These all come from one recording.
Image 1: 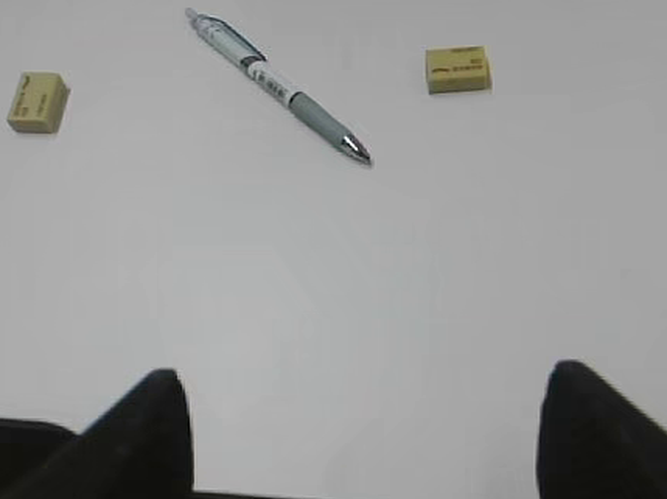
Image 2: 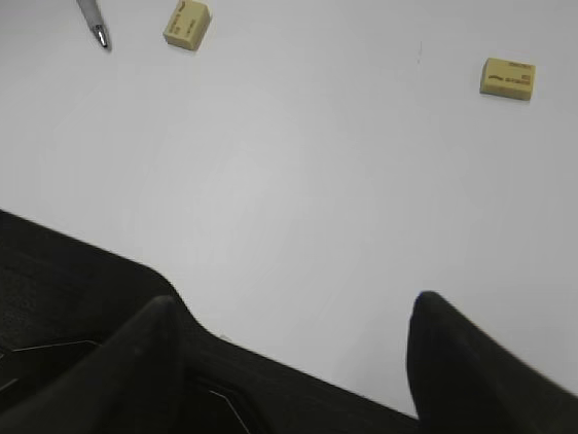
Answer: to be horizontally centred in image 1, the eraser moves right.
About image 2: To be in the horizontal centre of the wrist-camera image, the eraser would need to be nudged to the left.
